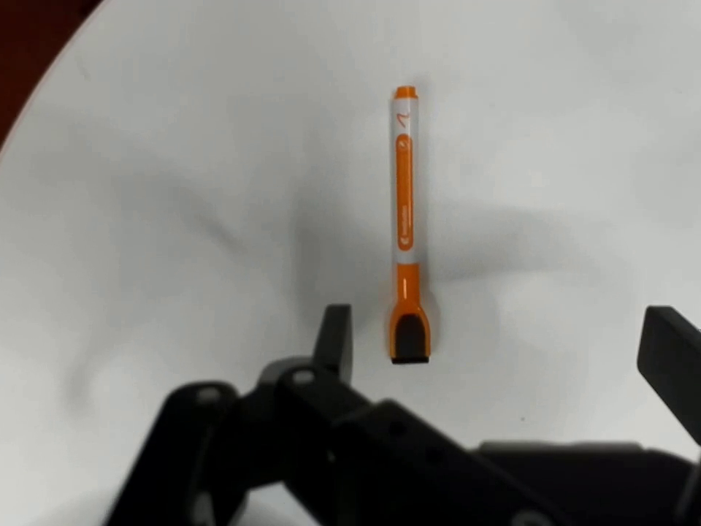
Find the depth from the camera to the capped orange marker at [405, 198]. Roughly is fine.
23 cm

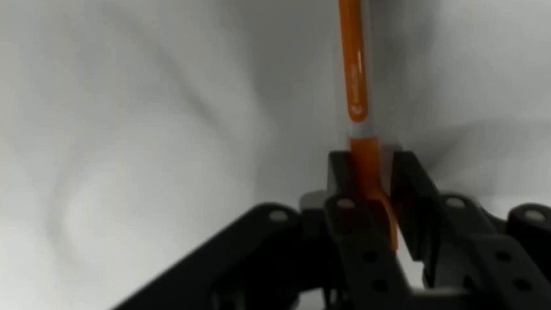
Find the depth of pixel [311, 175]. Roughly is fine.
18 cm

